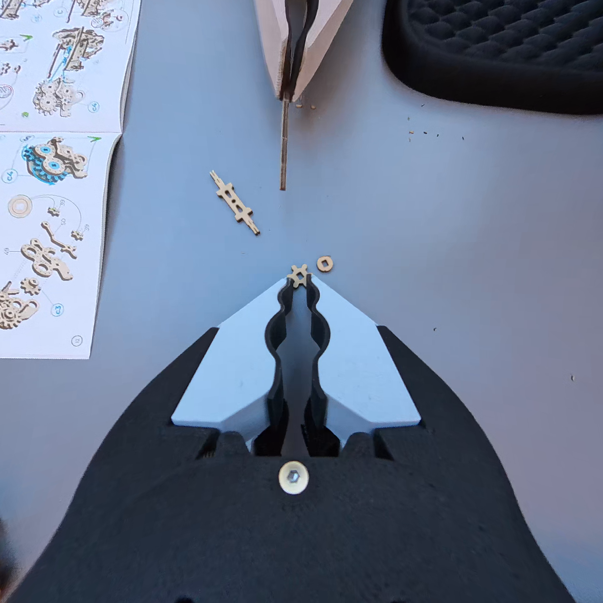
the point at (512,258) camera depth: 160 millimeters.
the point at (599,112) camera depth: 174 millimeters.
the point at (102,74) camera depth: 179 millimeters.
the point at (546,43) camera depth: 163 millimeters.
